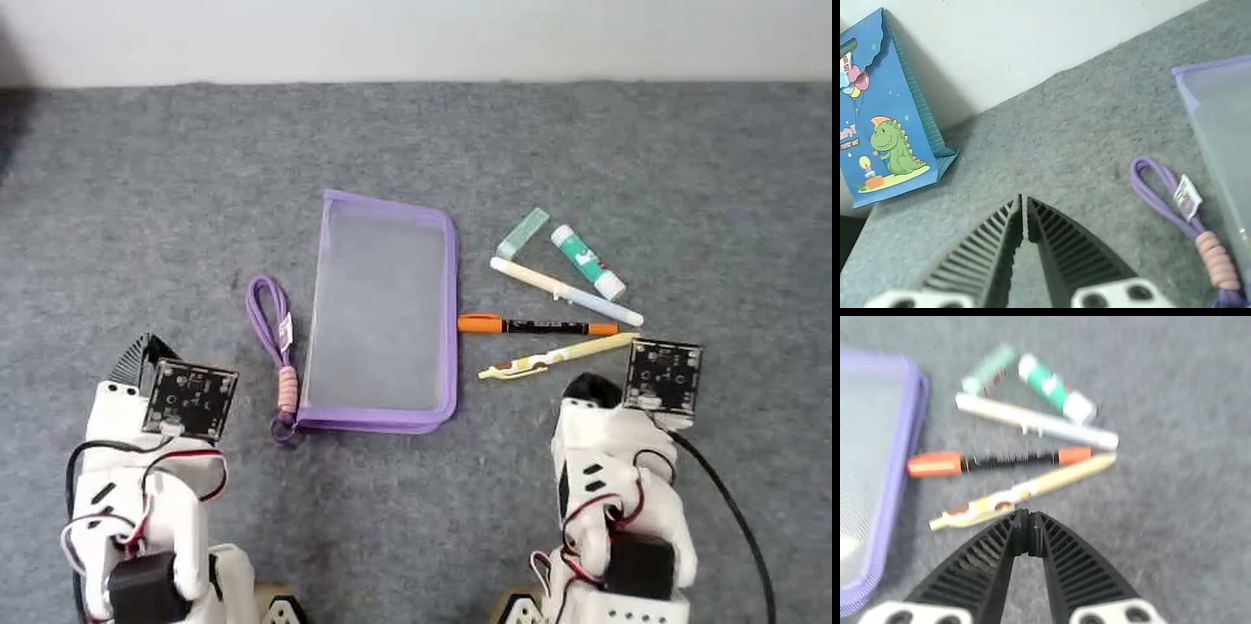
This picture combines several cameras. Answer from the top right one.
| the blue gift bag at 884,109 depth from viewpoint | 47 centimeters |
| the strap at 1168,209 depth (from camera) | 25 centimeters |
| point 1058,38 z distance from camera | 46 centimeters |
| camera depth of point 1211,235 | 21 centimeters |
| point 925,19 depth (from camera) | 46 centimeters |
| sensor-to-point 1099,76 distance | 43 centimeters |
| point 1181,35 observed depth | 39 centimeters |
